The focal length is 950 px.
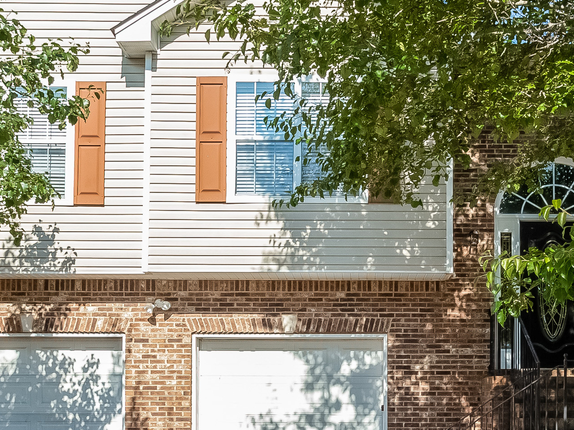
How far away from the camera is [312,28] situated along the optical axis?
8996 mm

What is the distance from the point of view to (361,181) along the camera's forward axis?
988cm

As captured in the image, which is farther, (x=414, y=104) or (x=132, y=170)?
(x=132, y=170)

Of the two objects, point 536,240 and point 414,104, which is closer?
point 414,104

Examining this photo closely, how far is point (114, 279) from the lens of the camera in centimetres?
1255

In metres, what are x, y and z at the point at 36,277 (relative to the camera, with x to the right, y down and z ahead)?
(-3.14, 0.77, 12.54)

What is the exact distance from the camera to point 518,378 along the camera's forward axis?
11.8 m

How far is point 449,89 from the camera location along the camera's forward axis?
8.29m

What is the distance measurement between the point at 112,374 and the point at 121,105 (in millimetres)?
3488

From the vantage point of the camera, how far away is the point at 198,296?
12.5 m

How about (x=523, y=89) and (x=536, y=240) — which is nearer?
(x=523, y=89)

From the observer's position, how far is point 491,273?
806 cm

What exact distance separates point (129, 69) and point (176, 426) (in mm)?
4641

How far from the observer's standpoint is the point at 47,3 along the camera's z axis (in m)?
13.0

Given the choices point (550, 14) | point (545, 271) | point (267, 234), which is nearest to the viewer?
point (545, 271)

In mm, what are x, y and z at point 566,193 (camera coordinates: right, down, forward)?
(3751, -286, 12457)

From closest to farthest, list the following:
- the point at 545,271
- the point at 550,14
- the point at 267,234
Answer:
the point at 545,271 → the point at 550,14 → the point at 267,234

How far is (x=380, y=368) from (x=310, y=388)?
36.9 inches

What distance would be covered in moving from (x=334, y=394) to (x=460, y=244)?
8.26 ft

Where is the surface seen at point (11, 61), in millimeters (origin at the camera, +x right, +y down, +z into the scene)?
(-2865, -1627, 10294)

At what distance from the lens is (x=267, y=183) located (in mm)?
11966

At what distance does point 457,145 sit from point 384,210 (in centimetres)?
252

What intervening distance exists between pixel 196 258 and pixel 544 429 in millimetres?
4624
